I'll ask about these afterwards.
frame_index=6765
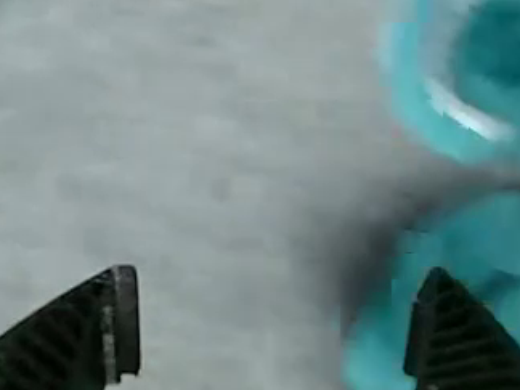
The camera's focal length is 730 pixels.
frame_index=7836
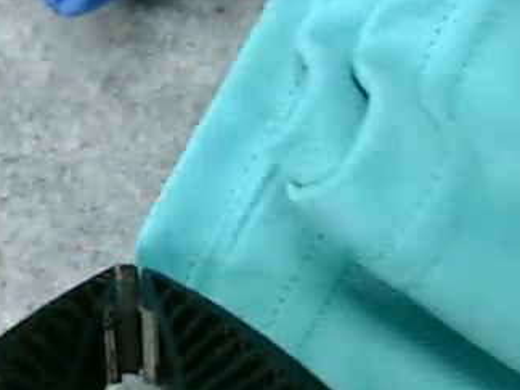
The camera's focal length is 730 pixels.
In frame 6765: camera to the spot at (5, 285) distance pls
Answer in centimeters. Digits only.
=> 26.4
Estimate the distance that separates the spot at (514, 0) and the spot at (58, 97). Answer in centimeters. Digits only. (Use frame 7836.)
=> 9.2
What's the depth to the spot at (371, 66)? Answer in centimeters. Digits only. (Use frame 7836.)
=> 13.2
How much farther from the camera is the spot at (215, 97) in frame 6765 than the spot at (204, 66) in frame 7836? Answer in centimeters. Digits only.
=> 12.7
